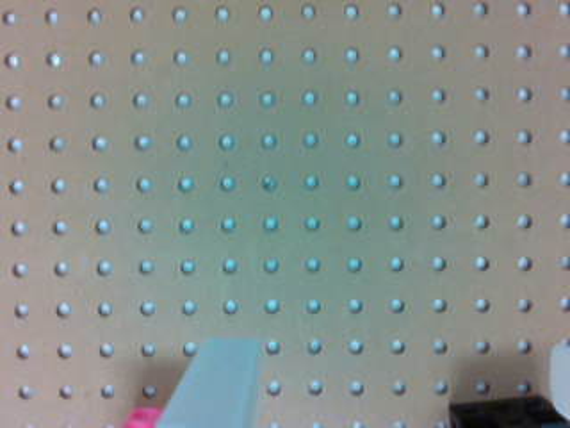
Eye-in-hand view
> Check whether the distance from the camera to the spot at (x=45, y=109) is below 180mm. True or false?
false
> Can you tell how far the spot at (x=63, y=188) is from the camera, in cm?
33cm.
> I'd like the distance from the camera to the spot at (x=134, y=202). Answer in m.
Estimated at 0.33m.
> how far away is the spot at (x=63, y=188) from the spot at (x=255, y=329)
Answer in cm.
It comes to 14cm.
